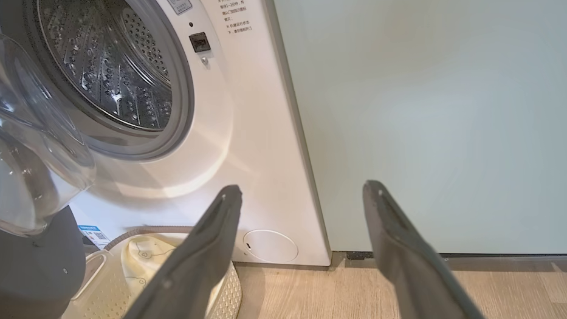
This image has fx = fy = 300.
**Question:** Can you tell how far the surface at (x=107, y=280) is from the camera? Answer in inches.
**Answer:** 23.4

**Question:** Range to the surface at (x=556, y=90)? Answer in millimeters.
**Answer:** 289

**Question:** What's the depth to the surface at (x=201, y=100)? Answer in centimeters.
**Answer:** 41.8

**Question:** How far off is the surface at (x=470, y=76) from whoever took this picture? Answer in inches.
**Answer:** 11.8

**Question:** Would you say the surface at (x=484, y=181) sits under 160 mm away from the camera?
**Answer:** No

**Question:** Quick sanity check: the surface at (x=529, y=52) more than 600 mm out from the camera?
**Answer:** No

